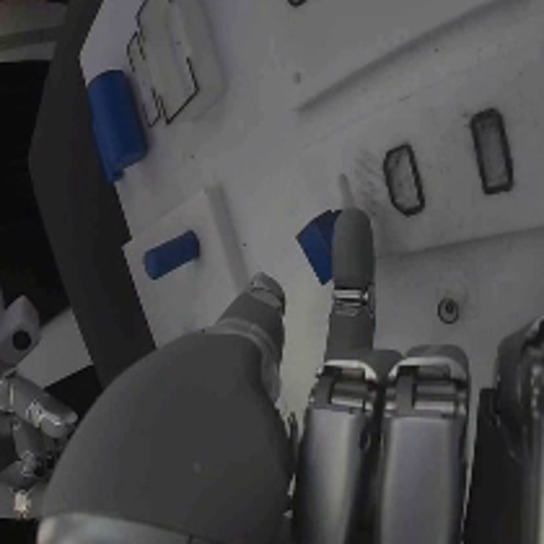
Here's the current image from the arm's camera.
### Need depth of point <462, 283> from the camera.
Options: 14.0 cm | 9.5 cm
14.0 cm

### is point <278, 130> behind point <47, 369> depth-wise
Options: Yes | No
No

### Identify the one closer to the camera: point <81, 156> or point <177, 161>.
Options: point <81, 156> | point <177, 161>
point <177, 161>

